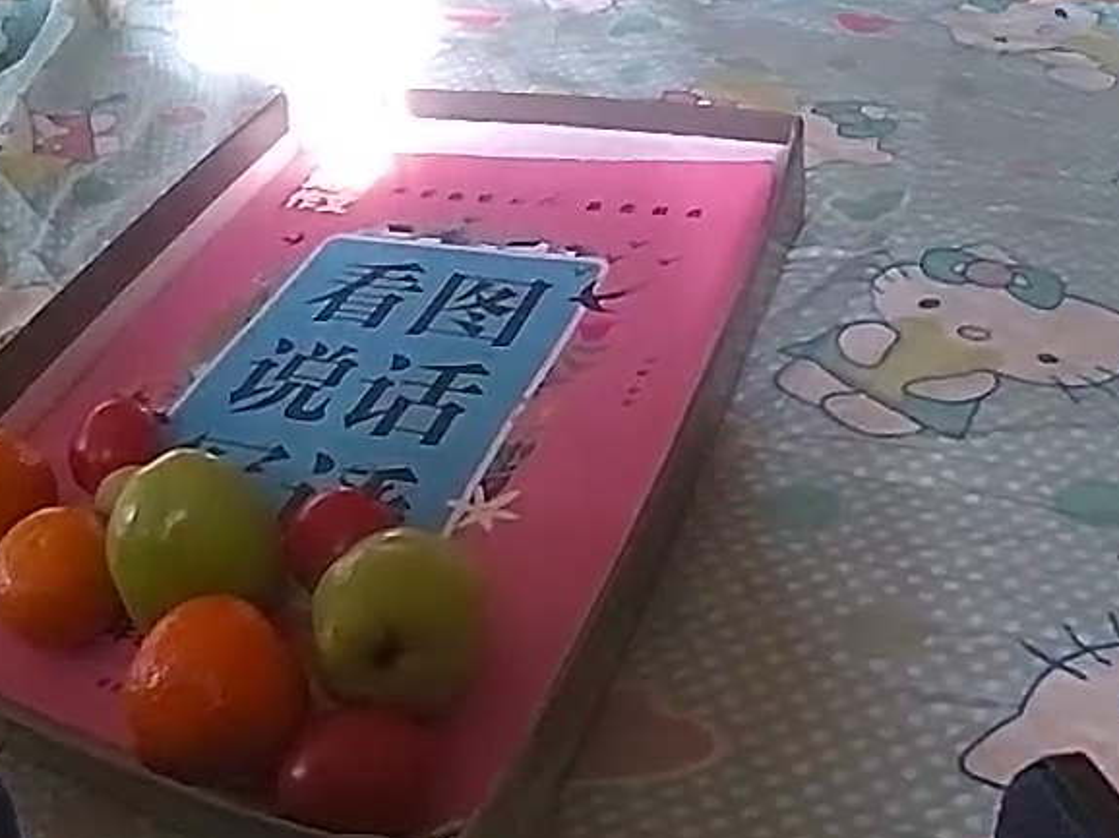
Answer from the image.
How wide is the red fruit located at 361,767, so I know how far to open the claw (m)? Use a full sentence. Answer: Side to side, the width of the red fruit located at 361,767 is about 0.03 m.
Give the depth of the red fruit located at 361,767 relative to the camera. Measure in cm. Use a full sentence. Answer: The estimated depth of the red fruit located at 361,767 from the camera is 24 cm.
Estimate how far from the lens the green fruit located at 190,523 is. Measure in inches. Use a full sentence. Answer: The depth of the green fruit located at 190,523 is 11 in.
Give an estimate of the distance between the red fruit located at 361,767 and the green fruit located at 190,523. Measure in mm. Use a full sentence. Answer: Taking depth into account, the red fruit located at 361,767 and the green fruit located at 190,523 are 75 mm apart.
